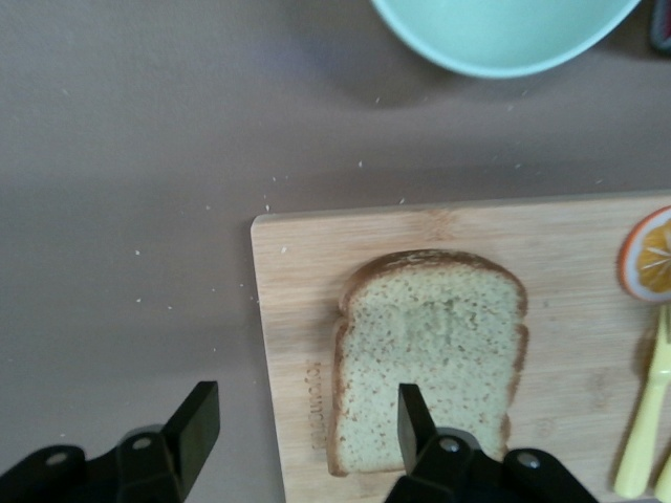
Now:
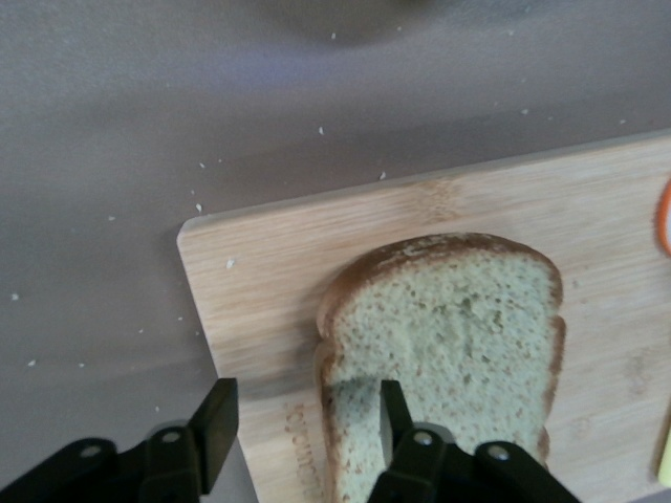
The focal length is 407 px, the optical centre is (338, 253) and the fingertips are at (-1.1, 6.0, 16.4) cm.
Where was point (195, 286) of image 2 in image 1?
[257, 262]
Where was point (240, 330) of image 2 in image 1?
[283, 299]
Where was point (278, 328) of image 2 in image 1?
[310, 301]
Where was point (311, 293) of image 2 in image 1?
[338, 279]
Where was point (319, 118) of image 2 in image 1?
[360, 155]
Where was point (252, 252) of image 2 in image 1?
[300, 243]
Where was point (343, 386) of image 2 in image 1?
[351, 349]
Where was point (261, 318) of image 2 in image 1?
[300, 292]
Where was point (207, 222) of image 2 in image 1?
[272, 219]
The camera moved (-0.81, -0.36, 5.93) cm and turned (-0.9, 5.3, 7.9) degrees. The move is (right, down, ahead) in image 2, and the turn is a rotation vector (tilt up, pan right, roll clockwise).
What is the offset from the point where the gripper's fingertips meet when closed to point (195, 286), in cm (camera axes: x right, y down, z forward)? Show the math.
In image 1: (257, 262)
Lens distortion: small
Corrected for the turn = (257, 262) rotated by (0.9, -5.3, -7.9) degrees = (219, 270)
Disparity in x = 219 − 195 = 24 px
Pixels from centre = 219 − 338 = -119 px
Depth = (focal length × move right − pixels from centre × move ahead) / disparity = (407 × (-0.81) − (-119) × 5.93) / 24 = (-329.67 − (-705.67)) / 24 = 376 / 24 = 15.7 cm
Right of the camera = (x − centre x) × depth / focal length = (195 − 338) × 15.7 / 407 = -5.5 cm
Down from the camera = (y − centre y) × depth / focal length = (286 − 253) × 15.7 / 407 = 1.3 cm
Offset = (right, down, depth) − fingertips = (-5.5, 1.3, 15.7) − (-1.1, 6.0, 16.4) = (-4.4, -4.7, -0.7) cm
Between the fingers? no
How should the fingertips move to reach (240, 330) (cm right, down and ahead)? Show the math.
In image 1: (283, 299)
Lens distortion: small
Corrected for the turn = (283, 299) rotated by (0.9, -5.3, -7.9) degrees = (251, 303)
Disparity in y = 303 − 330 = -27 px
Pixels from centre = 303 − 253 = 50 px
Depth = (focal length × move down − pixels from centre × move ahead) / disparity = (407 × (-0.36) − 50 × 5.93) / (-27) = (-146.52 − 296.5) / (-27) = -443.02 / (-27) = 16.4 cm
Right of the camera = (x − centre x) × depth / focal length = (240 − 338) × 16.4 / 407 = -3.9 cm
Down from the camera = (y − centre y) × depth / focal length = (330 − 253) × 16.4 / 407 = 3.1 cm
Offset = (right, down, depth) − fingertips = (-3.9, 3.1, 16.4) − (-1.1, 6.0, 16.4) = (-2.8, -2.9, 0.0) cm
Between the fingers? no
